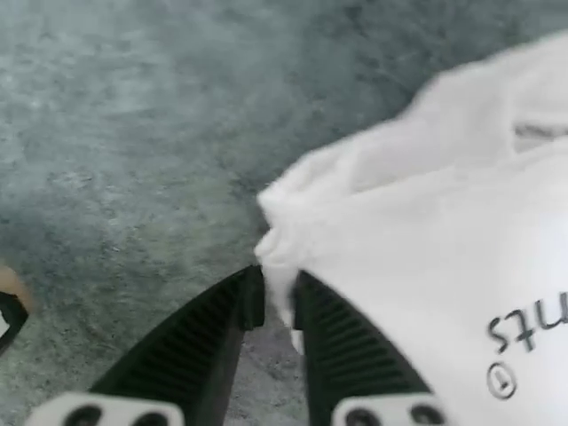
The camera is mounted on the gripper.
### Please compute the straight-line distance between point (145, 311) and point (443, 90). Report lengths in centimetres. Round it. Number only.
14

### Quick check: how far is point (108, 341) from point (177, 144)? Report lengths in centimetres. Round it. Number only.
10

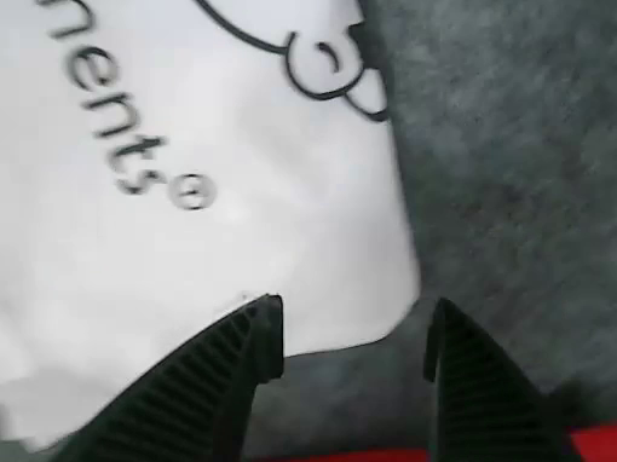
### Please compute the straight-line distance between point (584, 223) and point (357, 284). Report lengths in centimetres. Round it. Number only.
9

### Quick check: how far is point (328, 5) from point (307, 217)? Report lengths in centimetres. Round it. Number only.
7

